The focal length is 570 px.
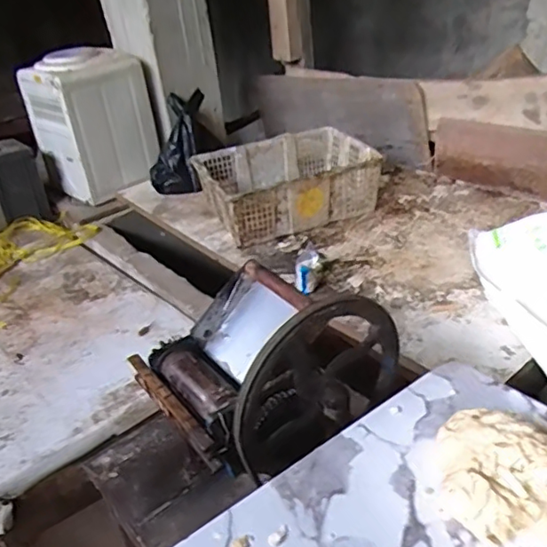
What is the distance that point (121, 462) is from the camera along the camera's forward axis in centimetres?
96.4

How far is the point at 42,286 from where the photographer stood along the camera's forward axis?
154.5cm

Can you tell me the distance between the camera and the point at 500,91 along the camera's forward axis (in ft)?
5.217

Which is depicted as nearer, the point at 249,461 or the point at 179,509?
the point at 249,461

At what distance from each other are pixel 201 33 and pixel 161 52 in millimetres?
170

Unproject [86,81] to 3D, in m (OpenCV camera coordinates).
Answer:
(-0.559, -0.575, 1.728)

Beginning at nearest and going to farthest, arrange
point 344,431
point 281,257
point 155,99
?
point 344,431 → point 281,257 → point 155,99

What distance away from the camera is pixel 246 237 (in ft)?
5.033

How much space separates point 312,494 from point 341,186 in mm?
1072

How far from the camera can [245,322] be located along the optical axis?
84.3 cm

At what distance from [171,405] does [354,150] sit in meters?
1.154

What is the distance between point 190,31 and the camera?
1.911m

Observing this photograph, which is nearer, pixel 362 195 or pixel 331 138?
pixel 362 195

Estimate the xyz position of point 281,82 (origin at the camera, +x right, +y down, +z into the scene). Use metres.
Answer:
(0.033, -0.740, 2.228)

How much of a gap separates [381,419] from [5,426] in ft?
2.488

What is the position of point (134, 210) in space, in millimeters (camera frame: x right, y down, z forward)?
(-454, -205, 1882)

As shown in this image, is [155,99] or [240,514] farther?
[155,99]

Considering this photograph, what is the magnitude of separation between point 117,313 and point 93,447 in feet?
1.303

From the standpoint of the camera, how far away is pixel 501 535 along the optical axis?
52.0 centimetres

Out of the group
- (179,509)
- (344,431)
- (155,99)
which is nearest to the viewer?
(344,431)

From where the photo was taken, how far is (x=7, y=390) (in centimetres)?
118.2

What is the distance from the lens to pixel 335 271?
137.7 centimetres

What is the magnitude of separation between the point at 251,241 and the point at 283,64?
101.5 cm
